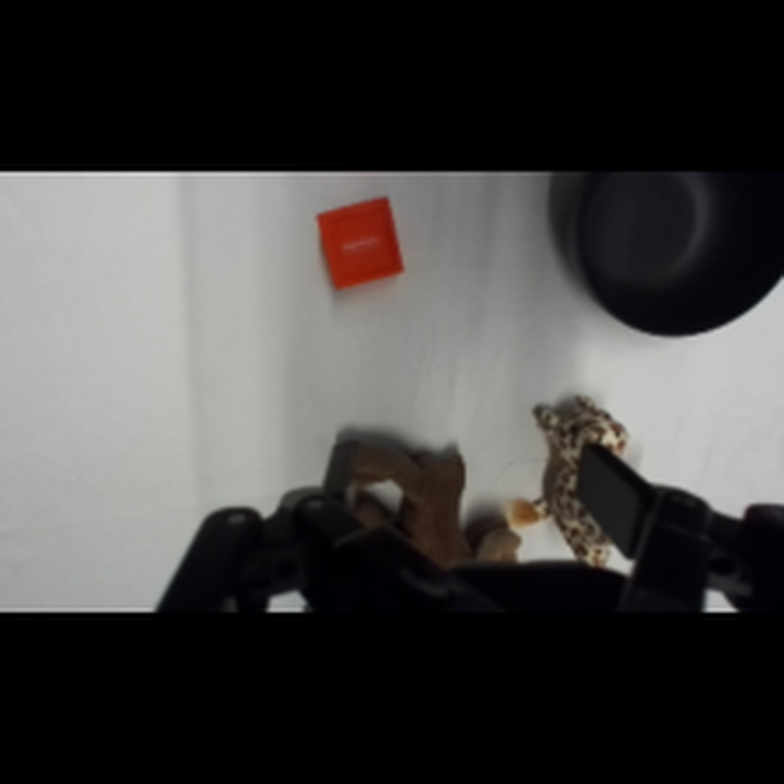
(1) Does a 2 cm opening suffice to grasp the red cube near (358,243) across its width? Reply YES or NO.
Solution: NO
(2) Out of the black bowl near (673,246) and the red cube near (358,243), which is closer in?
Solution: the red cube
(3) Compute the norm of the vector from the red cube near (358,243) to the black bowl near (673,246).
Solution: ~27.7 cm
